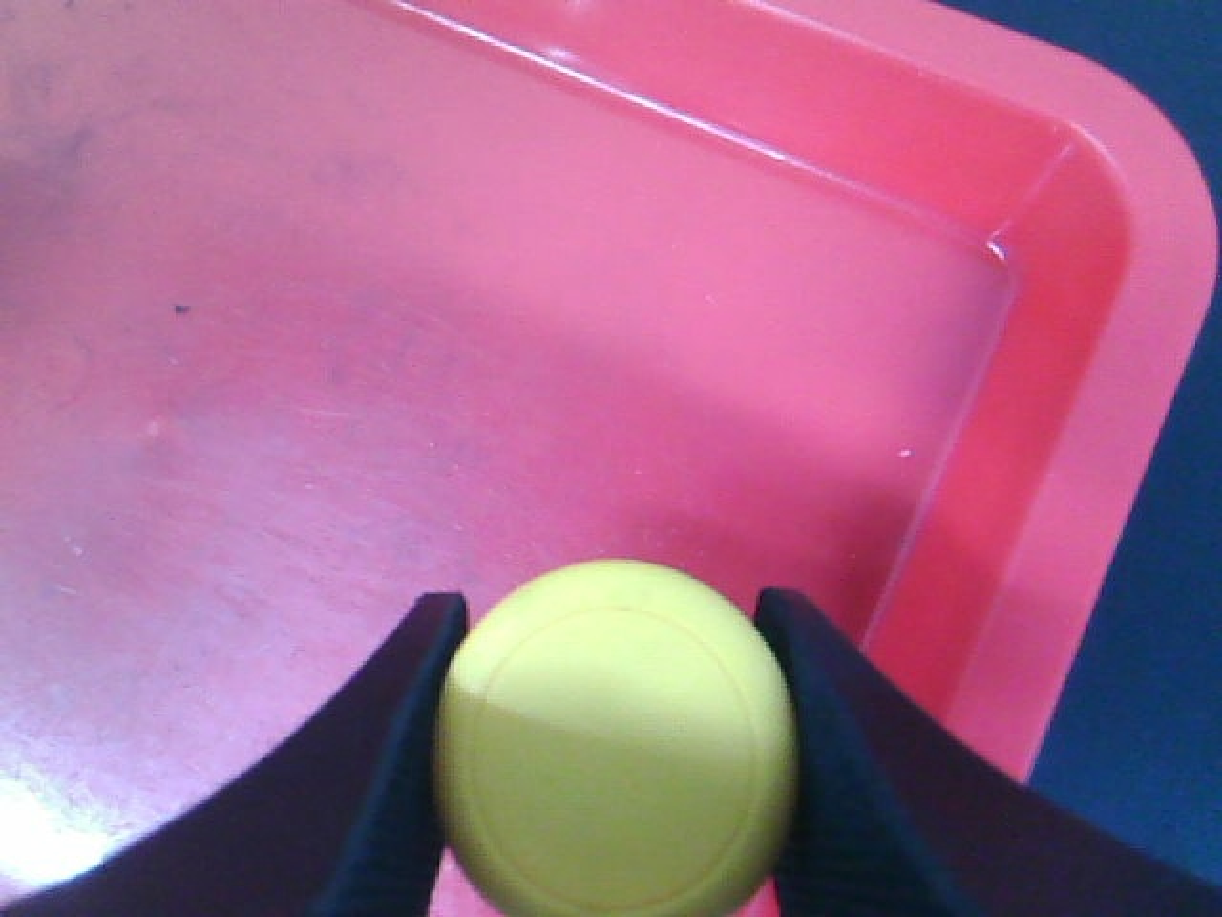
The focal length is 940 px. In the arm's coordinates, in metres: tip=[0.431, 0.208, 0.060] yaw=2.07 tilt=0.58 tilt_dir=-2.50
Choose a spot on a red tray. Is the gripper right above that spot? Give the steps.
Red tray: at (396, 300)
Going straight down, the gripper lands at: (609, 663)
Error right in the image ≈ -0.054 m
Error up in the image ≈ 0.074 m
Image right, in the arm's axes = (cos(yaw), sin(yaw)) = (cos(2.07), sin(2.07)) = (-0.479, 0.878)
Image up, in the arm's axes = (-sin(yaw), cos(yaw)) = (-0.878, -0.479)
Move = error right × image right + error up × image up = -0.054 × (-0.479, 0.878) + 0.074 × (-0.878, -0.479) = (-0.039, -0.083) m
New position = tip + move = (0.431, 0.208) + (-0.039, -0.083) = (0.392, 0.125) m
Distance to move = √((-0.039)² + (-0.083)²) = 0.092 m
Lined up (within 0.02 m)? 0.092 ≥ 0.02, so no
